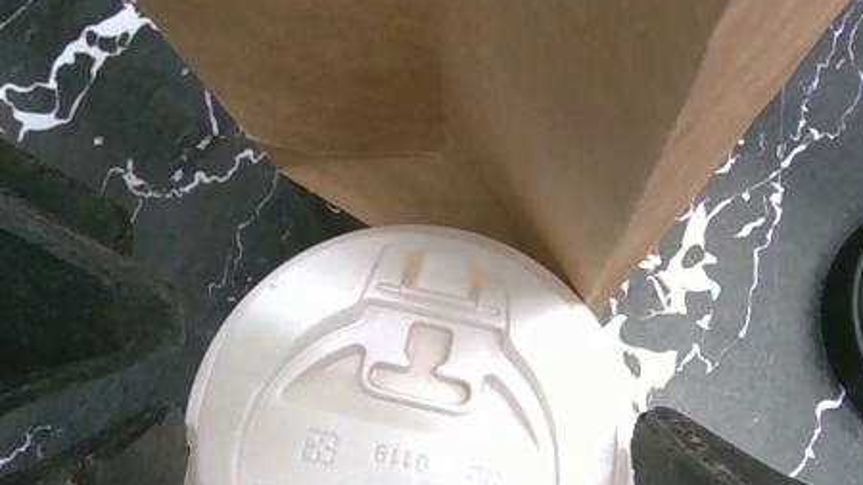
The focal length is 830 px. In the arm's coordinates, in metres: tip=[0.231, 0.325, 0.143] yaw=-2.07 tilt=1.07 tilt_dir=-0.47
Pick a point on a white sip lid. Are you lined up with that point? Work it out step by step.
White sip lid: pixel (407, 480)
Going straight down, the gripper lands at: (402, 425)
Gap right in the image ≈ 0.001 m
Gap up in the image ≈ -0.010 m
Image right, in the arm's axes = (cos(yaw), sin(yaw)) = (cos(-2.07), sin(-2.07)) = (-0.479, -0.878)
Image up, in the arm's axes = (-sin(yaw), cos(yaw)) = (0.878, -0.479)
Move = gap right * image right + gap up * image up = 0.001 * (-0.479, -0.878) + (-0.010) * (0.878, -0.479) = (-0.009, 0.004) m
Goal = tip + move = (0.231, 0.325) + (-0.009, 0.004) = (0.222, 0.329) m
Length of the move = sqrt((-0.009)^2 + 0.004^2) = 0.010 m
Lined up (within 0.02 m)? 0.010 < 0.02, so yes
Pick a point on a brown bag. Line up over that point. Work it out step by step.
Brown bag: pixel (419, 69)
Going straight down, the gripper lands at: (402, 425)
Gap right in the image ≈ 0.002 m
Gap up in the image ≈ 0.077 m
Image right, in the arm's axes = (cos(yaw), sin(yaw)) = (cos(-2.07), sin(-2.07)) = (-0.479, -0.878)
Image up, in the arm's axes = (-sin(yaw), cos(yaw)) = (0.878, -0.479)
Move = gap right * image right + gap up * image up = 0.002 * (-0.479, -0.878) + 0.077 * (0.878, -0.479) = (0.067, -0.039) m
Goal = tip + move = (0.231, 0.325) + (0.067, -0.039) = (0.298, 0.286) m
Length of the move = sqrt(0.067^2 + (-0.039)^2) = 0.078 m
Lined up before moving (within 0.02 m)? 0.078 >= 0.02, so no
